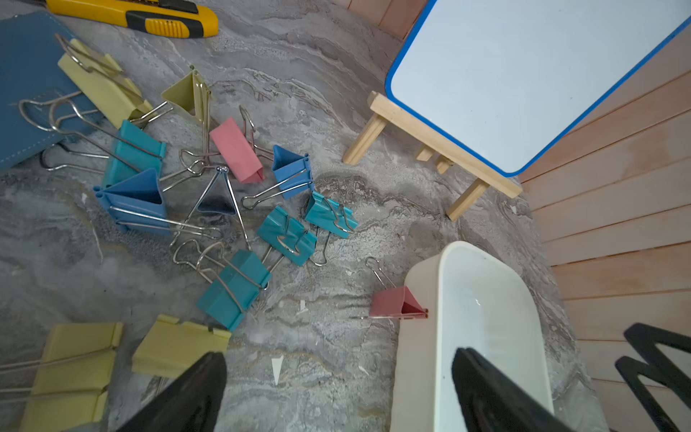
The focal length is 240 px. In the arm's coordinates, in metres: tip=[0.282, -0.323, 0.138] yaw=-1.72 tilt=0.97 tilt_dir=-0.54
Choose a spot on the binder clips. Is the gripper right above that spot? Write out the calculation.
Binder clips: at (285, 235)
Spot straight below the gripper: (265, 343)
Gap right in the picture: about 0.002 m
Gap up in the picture: about 0.080 m
Picture right, in the arm's axes = (cos(yaw), sin(yaw)) = (cos(-1.72), sin(-1.72)) = (-0.149, -0.989)
Picture up, in the arm's axes = (-sin(yaw), cos(yaw)) = (0.989, -0.149)
Move = gap right * picture right + gap up * picture up = 0.002 * (-0.149, -0.989) + 0.080 * (0.989, -0.149) = (0.079, -0.014) m
New position = tip + move = (0.282, -0.323) + (0.079, -0.014) = (0.361, -0.337) m
Distance to move = sqrt(0.079^2 + (-0.014)^2) = 0.080 m
Lined up (within 0.02 m)? 0.080 >= 0.02, so no
